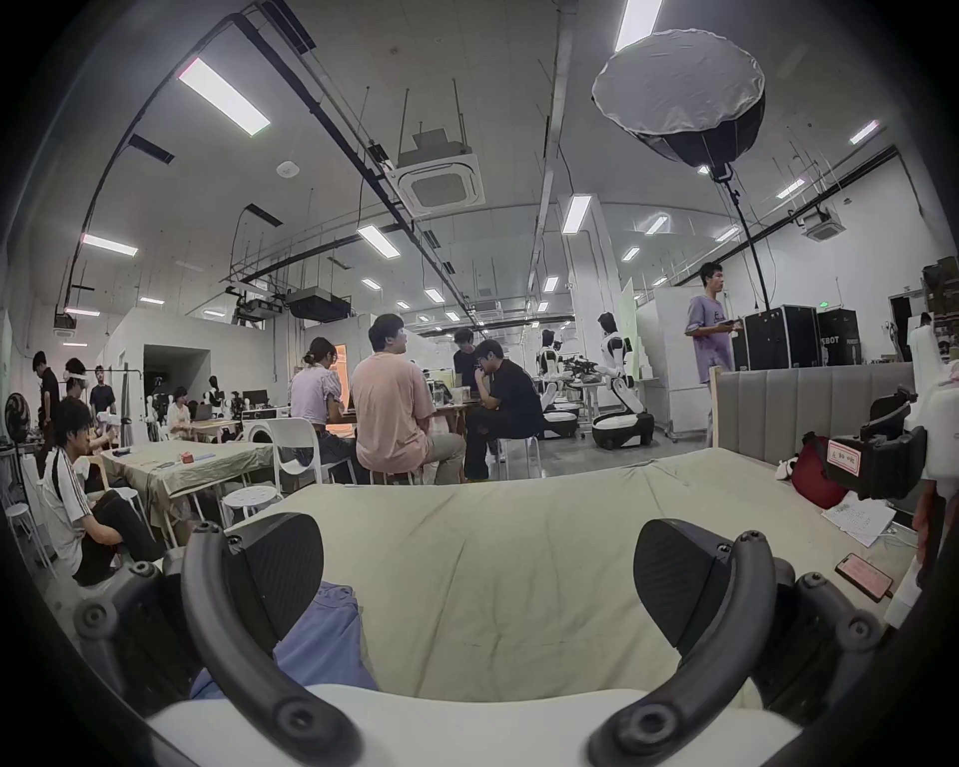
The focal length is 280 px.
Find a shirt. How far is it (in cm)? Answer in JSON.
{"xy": [391, 392], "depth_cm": 152.5}
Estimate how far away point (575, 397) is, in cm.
515.6
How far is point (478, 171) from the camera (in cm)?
261.6
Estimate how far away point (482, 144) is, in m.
3.78
